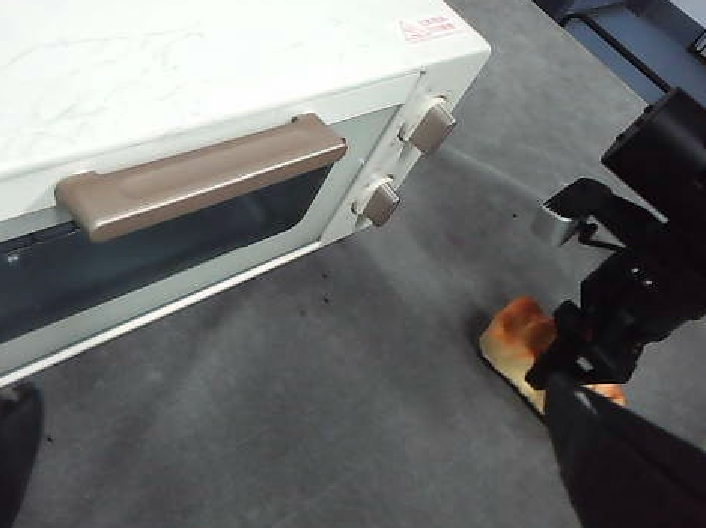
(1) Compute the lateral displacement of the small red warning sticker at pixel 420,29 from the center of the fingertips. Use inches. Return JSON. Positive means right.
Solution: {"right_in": 2.8}
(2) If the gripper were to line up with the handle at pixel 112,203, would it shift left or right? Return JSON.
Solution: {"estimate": "left"}
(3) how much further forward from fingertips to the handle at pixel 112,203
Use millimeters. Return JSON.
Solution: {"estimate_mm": 141}
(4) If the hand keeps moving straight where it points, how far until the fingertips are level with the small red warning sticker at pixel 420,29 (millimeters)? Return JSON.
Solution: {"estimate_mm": 305}
